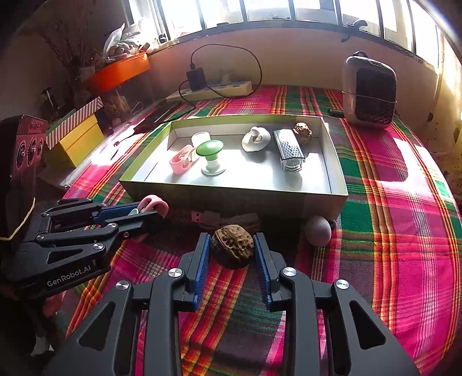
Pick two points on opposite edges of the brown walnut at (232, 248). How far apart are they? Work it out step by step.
True size: about 2.9 cm
Endpoints: (232, 224), (232, 269)
Apparent size = 269 - 224 = 45 px
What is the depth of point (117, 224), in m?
0.11
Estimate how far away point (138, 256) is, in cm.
15.6
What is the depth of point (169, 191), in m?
0.17
